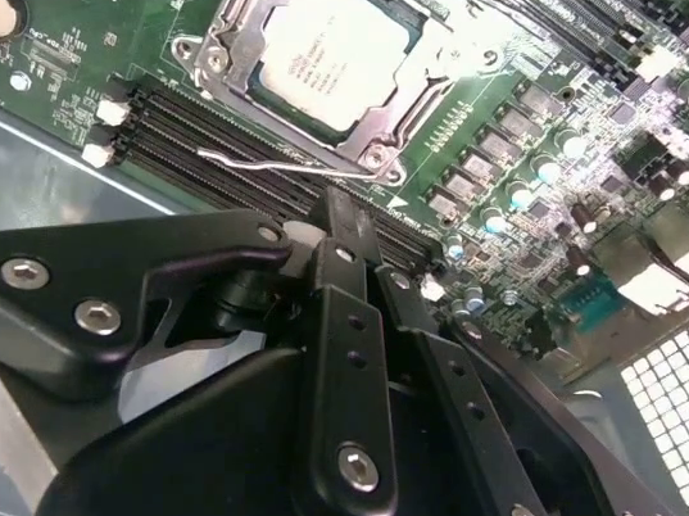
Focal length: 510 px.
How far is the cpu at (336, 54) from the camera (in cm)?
17.5
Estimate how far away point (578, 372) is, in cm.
22.5
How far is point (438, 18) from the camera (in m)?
0.170
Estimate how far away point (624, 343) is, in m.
0.212
